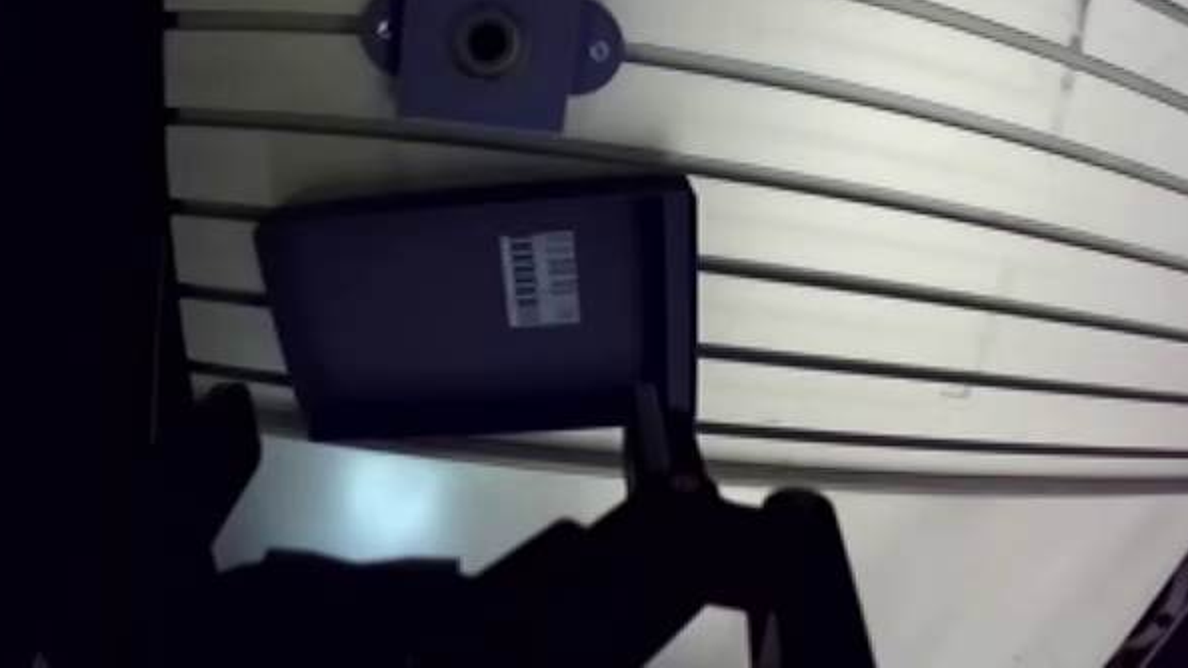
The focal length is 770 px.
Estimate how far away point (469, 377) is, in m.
0.407
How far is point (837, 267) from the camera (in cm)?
38.6
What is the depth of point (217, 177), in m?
0.361
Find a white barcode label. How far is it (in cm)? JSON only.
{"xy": [541, 269], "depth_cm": 37.9}
